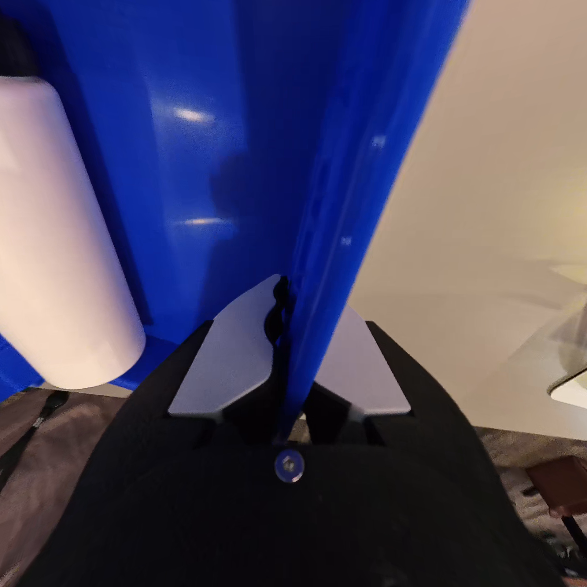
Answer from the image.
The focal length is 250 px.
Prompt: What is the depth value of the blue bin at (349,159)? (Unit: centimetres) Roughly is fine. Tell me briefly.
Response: Roughly 5 centimetres from the viewpoint.

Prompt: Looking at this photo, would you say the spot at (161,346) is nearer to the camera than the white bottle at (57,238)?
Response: Nope

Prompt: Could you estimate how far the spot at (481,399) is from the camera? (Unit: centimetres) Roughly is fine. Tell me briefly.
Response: Approximately 46 centimetres.

